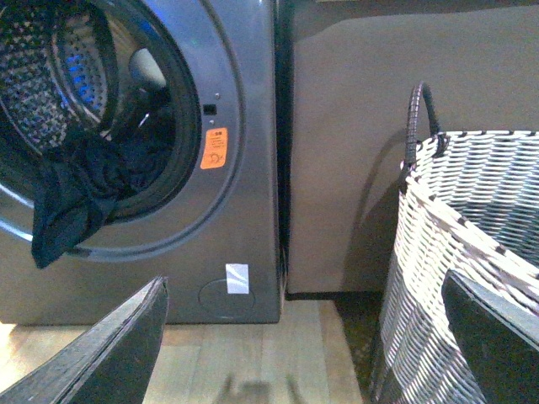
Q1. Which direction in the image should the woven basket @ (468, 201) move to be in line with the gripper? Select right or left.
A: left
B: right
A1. A

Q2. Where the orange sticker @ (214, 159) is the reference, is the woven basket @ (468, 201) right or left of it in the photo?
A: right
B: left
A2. A

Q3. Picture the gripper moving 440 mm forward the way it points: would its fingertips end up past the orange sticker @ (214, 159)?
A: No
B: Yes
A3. B

